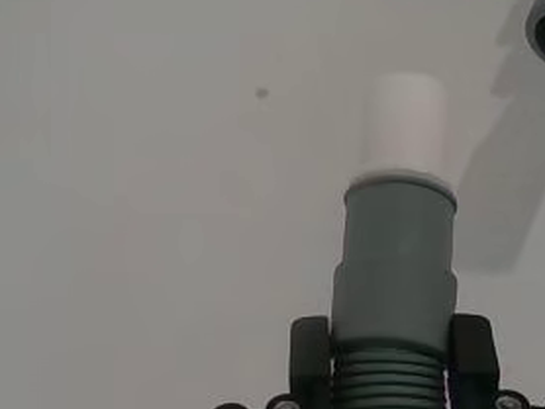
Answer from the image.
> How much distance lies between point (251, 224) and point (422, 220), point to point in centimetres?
11.3cm.
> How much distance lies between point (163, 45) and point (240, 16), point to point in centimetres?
3.3cm.
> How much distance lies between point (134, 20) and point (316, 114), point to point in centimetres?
9.7cm.
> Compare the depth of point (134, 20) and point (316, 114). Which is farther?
Point (134, 20).
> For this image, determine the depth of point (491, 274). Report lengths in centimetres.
23.5cm.
